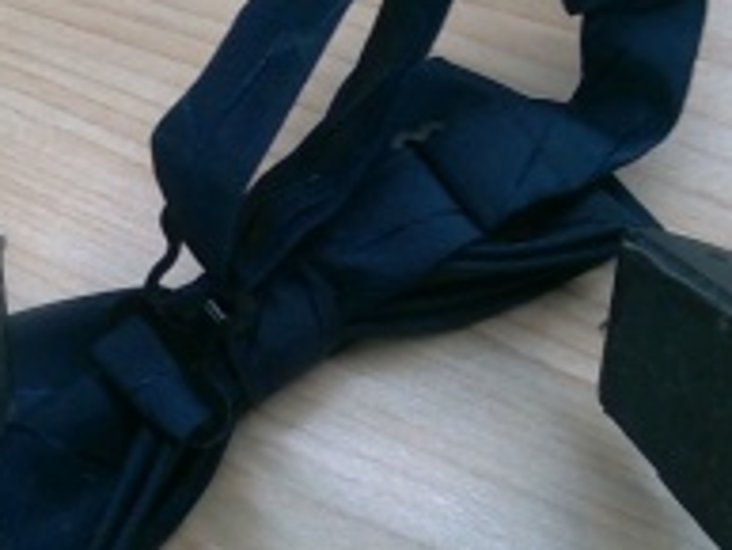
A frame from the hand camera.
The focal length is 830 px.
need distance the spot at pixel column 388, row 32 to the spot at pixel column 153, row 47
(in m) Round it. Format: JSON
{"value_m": 0.06}
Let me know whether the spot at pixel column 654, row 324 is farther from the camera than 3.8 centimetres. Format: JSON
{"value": true}
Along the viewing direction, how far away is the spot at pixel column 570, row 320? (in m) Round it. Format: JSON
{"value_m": 0.12}
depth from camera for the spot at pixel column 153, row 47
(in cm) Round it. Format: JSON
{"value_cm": 16}
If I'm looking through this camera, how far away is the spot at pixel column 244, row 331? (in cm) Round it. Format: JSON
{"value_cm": 10}
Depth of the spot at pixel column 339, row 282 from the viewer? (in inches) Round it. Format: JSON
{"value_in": 4}
